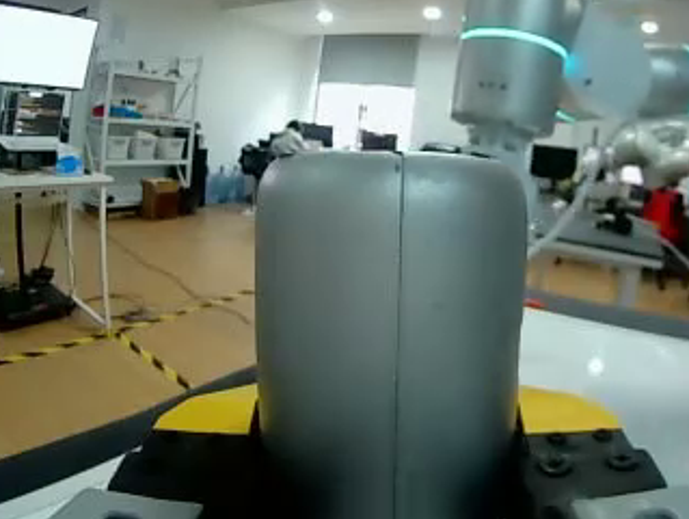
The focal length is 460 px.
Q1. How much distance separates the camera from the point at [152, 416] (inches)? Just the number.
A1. 14.1

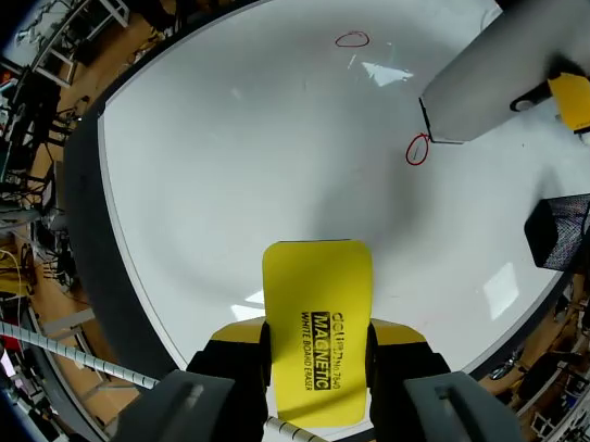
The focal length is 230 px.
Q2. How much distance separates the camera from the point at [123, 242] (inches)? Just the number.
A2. 8.8

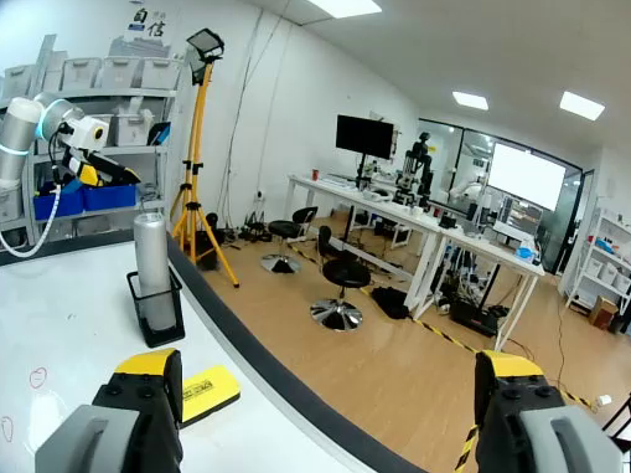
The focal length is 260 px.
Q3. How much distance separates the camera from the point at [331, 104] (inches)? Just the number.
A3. 132.4

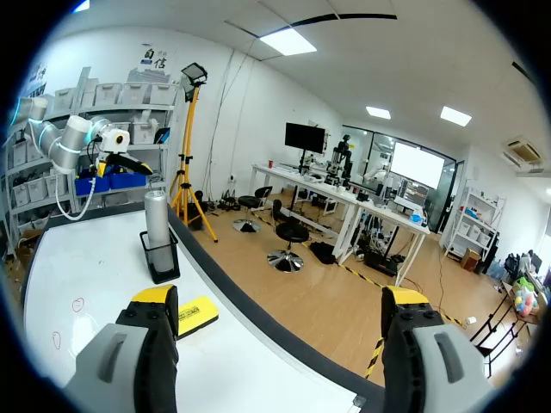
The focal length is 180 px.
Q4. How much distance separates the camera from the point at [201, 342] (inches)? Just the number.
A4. 8.9

